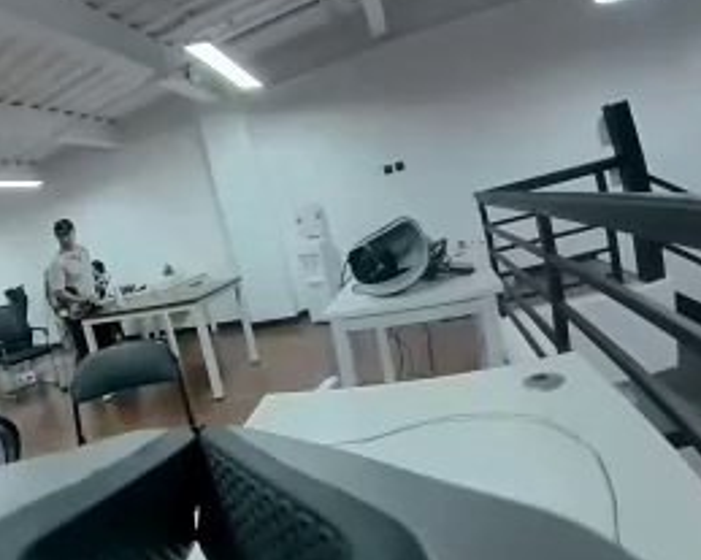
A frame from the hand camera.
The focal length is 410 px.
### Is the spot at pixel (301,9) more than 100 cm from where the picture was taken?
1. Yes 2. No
1

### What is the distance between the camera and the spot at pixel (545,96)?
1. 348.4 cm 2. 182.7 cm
1

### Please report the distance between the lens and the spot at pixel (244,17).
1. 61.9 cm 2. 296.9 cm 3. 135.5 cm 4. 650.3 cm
2

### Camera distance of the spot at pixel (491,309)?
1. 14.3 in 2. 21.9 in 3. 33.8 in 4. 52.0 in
4

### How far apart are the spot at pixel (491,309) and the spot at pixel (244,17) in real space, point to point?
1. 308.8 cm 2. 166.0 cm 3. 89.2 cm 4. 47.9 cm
1

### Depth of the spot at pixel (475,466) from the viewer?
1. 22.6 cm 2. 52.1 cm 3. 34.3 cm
2

